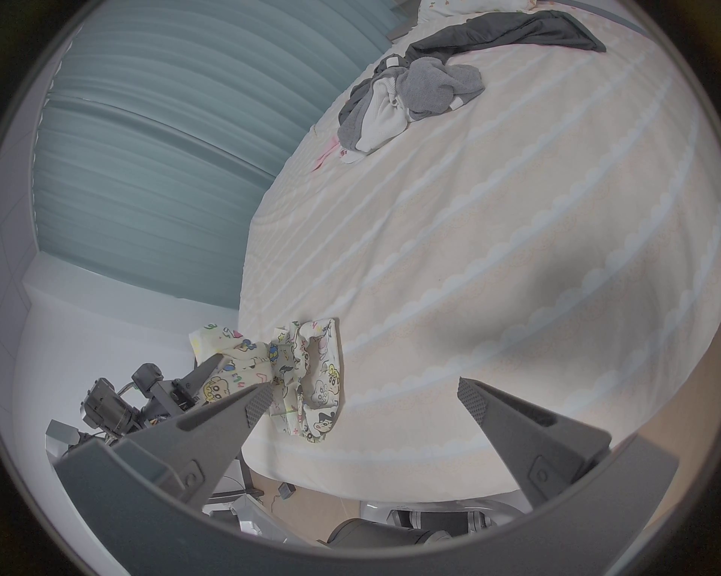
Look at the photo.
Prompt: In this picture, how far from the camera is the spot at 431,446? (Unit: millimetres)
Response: 159 millimetres

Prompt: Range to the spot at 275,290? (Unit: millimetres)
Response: 540 millimetres

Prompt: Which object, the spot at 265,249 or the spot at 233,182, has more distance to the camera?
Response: The spot at 233,182

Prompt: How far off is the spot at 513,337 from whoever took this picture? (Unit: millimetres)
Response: 140 millimetres

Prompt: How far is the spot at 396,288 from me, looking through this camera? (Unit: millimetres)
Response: 245 millimetres

